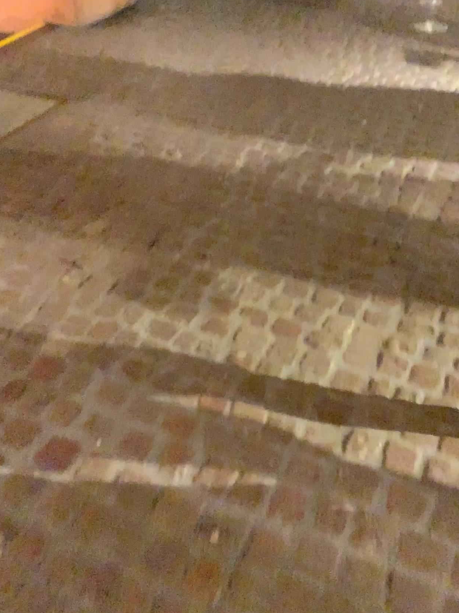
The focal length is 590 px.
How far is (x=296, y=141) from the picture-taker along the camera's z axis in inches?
123

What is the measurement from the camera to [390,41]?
4.85 meters

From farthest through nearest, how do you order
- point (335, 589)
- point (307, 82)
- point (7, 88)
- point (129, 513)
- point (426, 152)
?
point (307, 82) → point (7, 88) → point (426, 152) → point (129, 513) → point (335, 589)

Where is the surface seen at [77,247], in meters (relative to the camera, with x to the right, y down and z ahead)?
(-0.58, -0.23, 2.26)

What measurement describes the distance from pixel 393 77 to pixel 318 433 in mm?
3242

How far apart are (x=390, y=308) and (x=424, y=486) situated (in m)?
0.72

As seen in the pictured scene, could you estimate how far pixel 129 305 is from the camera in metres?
2.01

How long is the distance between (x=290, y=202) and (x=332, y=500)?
1466mm

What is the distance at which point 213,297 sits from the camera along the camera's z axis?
2.07 meters

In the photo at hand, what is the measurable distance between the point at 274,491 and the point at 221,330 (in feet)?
2.02

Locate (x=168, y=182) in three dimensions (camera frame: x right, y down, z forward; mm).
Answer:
(-278, -562, 2692)

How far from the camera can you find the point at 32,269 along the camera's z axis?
7.03 feet

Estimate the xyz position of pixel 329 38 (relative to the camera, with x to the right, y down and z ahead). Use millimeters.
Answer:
(823, -2199, 4823)

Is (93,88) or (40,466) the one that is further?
(93,88)

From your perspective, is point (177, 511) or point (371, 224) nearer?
point (177, 511)

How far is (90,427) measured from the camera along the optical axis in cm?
159

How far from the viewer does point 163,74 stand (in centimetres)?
389

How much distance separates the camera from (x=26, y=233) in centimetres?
233

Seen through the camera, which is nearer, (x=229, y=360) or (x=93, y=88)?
(x=229, y=360)

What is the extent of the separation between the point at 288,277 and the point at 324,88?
6.97 ft

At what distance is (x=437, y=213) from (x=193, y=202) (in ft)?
3.48

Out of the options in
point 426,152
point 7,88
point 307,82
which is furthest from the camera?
point 307,82

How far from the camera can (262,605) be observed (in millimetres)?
1247
